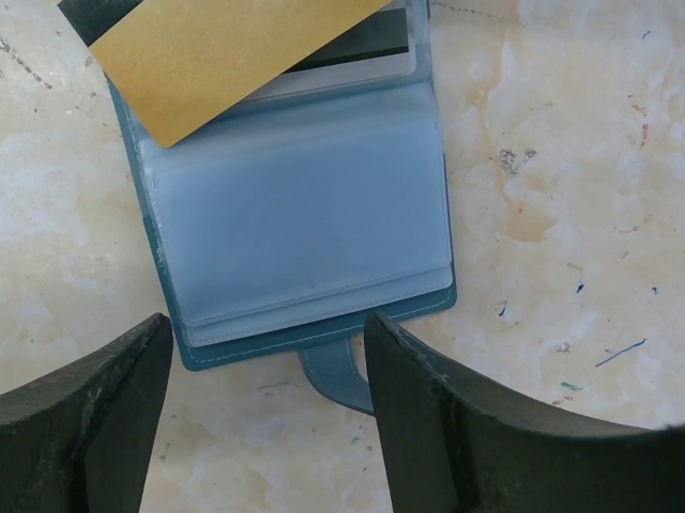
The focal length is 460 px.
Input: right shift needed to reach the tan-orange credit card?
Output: No
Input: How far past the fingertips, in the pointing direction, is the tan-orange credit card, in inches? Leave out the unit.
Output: 1.6
